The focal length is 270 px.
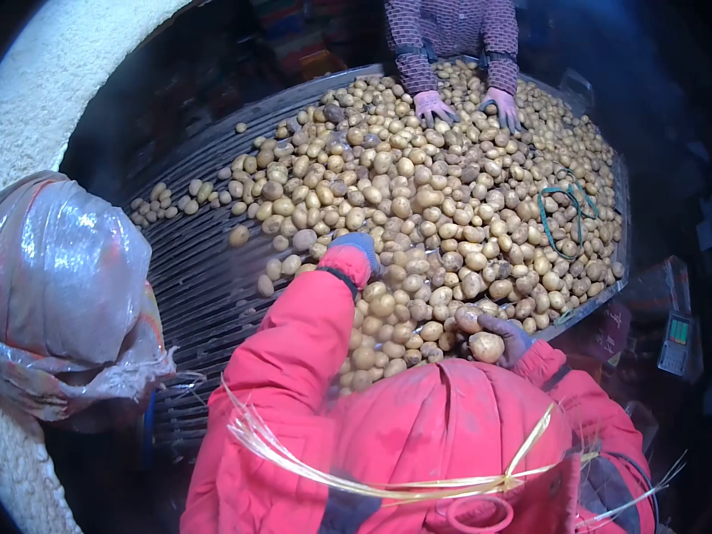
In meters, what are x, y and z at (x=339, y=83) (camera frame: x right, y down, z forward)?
(-0.055, -0.641, 0.797)

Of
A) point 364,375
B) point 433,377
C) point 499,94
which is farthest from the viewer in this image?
point 499,94

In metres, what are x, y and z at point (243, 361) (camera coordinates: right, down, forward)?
(-0.130, 0.107, 0.282)

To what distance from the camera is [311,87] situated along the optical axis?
0.79 meters

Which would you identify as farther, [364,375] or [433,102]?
[433,102]

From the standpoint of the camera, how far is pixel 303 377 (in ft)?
0.98

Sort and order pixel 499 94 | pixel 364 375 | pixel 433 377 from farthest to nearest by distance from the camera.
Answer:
1. pixel 499 94
2. pixel 364 375
3. pixel 433 377

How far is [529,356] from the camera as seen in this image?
36.9cm

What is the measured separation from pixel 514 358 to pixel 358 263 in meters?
0.31

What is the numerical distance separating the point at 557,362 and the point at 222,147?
108.5 centimetres

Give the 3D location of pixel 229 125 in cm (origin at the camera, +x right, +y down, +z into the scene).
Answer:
(-44.7, -51.1, 80.7)

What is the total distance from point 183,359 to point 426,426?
683 mm

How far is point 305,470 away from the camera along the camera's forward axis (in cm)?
10.2

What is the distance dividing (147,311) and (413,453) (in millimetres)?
242

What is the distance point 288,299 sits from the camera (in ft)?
1.15

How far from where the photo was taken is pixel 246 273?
645mm

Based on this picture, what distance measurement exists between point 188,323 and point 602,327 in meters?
1.59

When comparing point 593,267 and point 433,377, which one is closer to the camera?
point 433,377

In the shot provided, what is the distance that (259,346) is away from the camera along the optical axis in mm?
297

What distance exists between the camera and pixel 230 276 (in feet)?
2.13

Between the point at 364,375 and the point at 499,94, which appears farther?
the point at 499,94

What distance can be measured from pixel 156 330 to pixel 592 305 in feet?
2.63

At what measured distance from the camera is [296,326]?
0.33 metres
